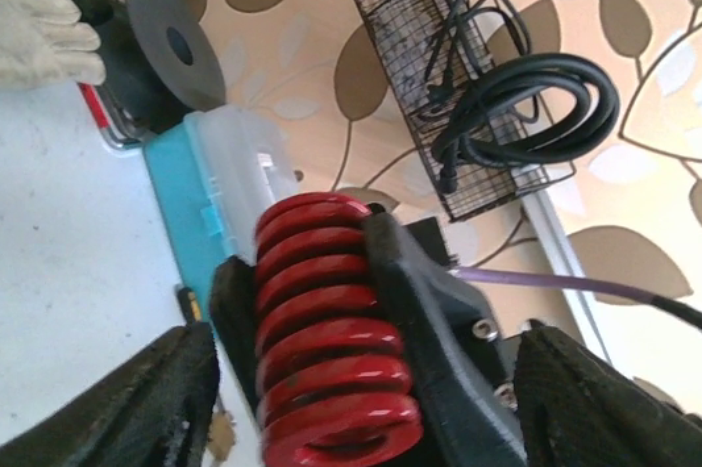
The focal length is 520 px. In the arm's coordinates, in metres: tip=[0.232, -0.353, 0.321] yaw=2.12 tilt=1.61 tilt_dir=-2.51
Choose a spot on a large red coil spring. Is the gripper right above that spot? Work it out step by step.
Large red coil spring: pixel (339, 412)
Spot straight below the gripper: (373, 356)
Gap right in the image: about 0.000 m
Gap up in the image: about -0.012 m
Image right, in the arm's axes = (cos(yaw), sin(yaw)) = (cos(2.12), sin(2.12)) = (-0.522, 0.853)
Image up, in the arm's axes = (-sin(yaw), cos(yaw)) = (-0.853, -0.522)
Move = gap right * image right + gap up * image up = 0.000 * (-0.522, 0.853) + (-0.012) * (-0.853, -0.522) = (0.010, 0.006) m
Target = tip + move = (0.232, -0.353) + (0.010, 0.006) = (0.242, -0.347) m
Distance to move = sqrt(0.010^2 + 0.006^2) = 0.012 m
Lined up (within 0.02 m)? 0.012 < 0.02, so yes
